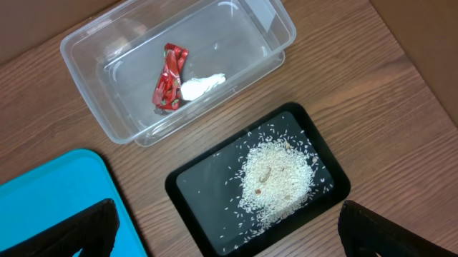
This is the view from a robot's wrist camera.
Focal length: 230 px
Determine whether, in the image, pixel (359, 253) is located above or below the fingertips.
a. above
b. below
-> b
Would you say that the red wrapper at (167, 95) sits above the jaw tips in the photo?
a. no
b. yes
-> b
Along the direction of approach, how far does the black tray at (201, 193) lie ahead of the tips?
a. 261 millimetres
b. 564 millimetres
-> a
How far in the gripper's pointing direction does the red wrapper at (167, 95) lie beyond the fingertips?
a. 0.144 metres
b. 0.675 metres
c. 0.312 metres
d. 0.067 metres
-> c
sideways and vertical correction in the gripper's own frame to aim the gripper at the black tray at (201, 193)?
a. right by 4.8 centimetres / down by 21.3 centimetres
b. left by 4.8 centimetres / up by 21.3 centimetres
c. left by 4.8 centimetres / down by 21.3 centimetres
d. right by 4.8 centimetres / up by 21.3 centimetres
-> c
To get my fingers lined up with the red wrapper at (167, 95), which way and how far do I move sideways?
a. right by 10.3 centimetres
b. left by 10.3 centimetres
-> b
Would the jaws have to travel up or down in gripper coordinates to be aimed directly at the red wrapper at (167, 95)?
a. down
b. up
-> a
